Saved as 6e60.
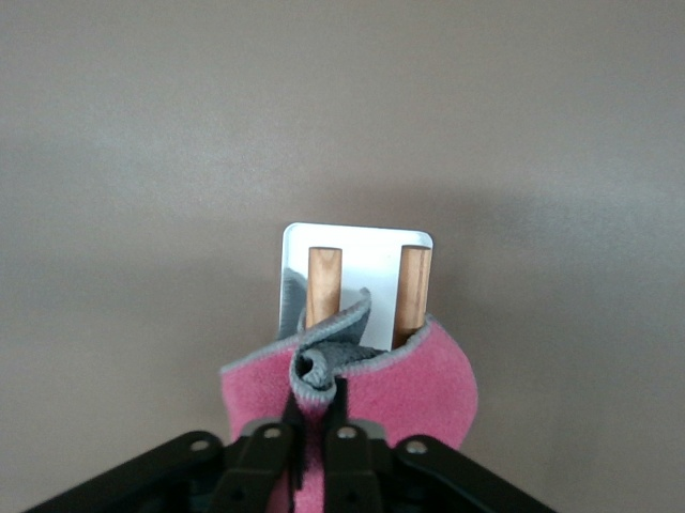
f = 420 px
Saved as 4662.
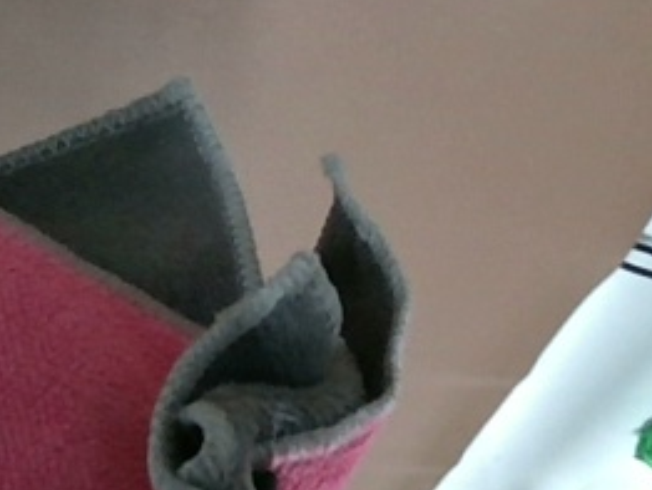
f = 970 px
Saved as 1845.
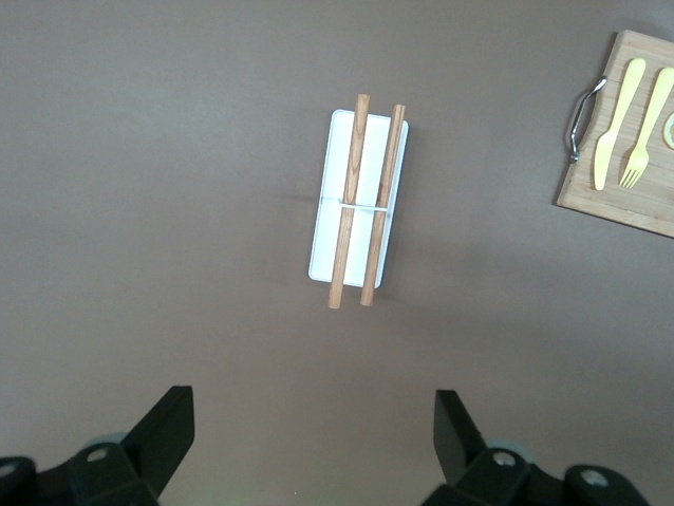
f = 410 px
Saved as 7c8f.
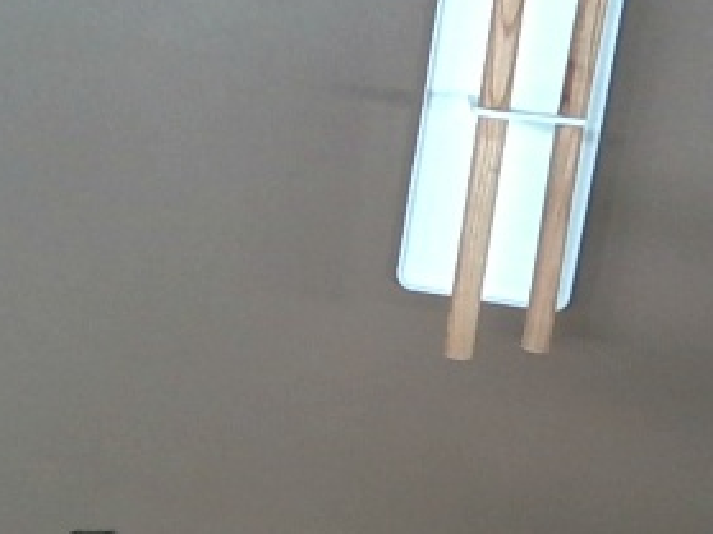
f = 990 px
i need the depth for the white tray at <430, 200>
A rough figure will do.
That's 584 mm.
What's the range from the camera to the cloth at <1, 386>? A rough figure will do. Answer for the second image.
Roughly 185 mm.
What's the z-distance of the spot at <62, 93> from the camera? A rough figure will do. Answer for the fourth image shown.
Somewhere near 606 mm.
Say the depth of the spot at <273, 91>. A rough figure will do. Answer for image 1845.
About 560 mm.
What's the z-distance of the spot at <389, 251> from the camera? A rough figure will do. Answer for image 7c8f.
About 605 mm.
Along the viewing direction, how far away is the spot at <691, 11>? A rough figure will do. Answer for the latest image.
555 mm or so.
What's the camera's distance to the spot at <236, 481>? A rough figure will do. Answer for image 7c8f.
Close to 646 mm.
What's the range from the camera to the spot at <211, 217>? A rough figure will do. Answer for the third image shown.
It's about 588 mm away.
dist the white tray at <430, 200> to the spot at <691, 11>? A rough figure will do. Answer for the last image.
Best guess: 189 mm.
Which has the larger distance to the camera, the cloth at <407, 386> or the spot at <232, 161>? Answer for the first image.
That would be the spot at <232, 161>.
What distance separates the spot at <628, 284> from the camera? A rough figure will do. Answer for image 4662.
Roughly 818 mm from the viewpoint.
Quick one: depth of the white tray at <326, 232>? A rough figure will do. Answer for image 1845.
Around 580 mm.
